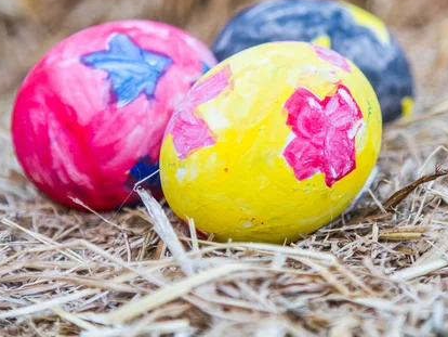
[request] Where along the depth axis is the yellow painted egg at column 271, row 142, counting from the camera? No need to be exact. Spell it out.
[reply] Twenty centimetres.
[request] What's the 3D distance the pink painted egg at column 103, row 111 to the dry grass blade at column 421, row 181? No need to be exact. Spell it out.
[reply] Seven centimetres.
[request] Need to know how much deeper the blue painted egg at column 327, row 34 is than the pink painted egg at column 103, row 111. No need to be exact. Spell it out.
[reply] Four centimetres.
[request] distance from camera to the spot at column 49, row 112? No need to be exact. Spell it out.
[reply] Twenty-three centimetres.
[request] The dry grass blade at column 421, row 181 is how far from the camera? No need to be exact. Spell it out.
[reply] Twenty-two centimetres.
[request] Estimate the distance between the camera and the spot at column 264, row 160. No need to be exact. Spell it out.
[reply] Twenty centimetres.
[request] Need depth of the spot at column 263, row 254 from the camera. No need to be exact. Spell it out.
[reply] Twenty-one centimetres.
[request] Say how far the yellow painted egg at column 271, row 142 is from the blue painted egg at column 327, row 34. No need to be exact. Spell it out.
[reply] Six centimetres.
